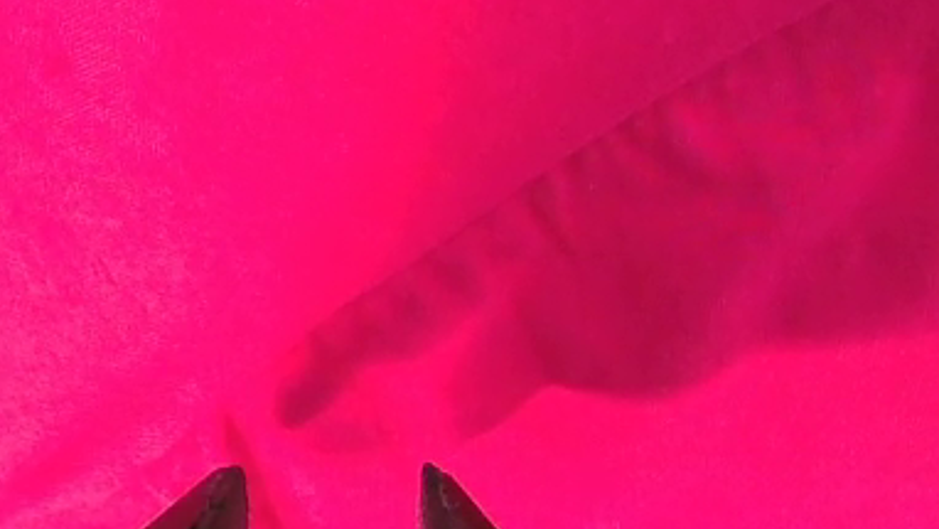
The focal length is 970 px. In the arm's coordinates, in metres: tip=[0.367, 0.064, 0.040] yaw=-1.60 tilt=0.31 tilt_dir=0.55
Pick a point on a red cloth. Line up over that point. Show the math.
Red cloth: at (642, 158)
Spot straight below the gripper: (358, 402)
Offset right in the image: about 0.042 m
Offset up in the image: about 0.047 m
Image right, in the arm's axes = (cos(yaw), sin(yaw)) = (cos(-1.60), sin(-1.60)) = (-0.029, -1.000)
Image up, in the arm's axes = (-sin(yaw), cos(yaw)) = (1.000, -0.029)
Move = offset right * image right + offset up * image up = 0.042 * (-0.029, -1.000) + 0.047 * (1.000, -0.029) = (0.046, -0.043) m
Target = tip + move = (0.367, 0.064) + (0.046, -0.043) = (0.413, 0.021) m
Distance to move = sqrt(0.046^2 + (-0.043)^2) = 0.063 m
Lined up before moving (within 0.02 m)? 0.063 >= 0.02, so no
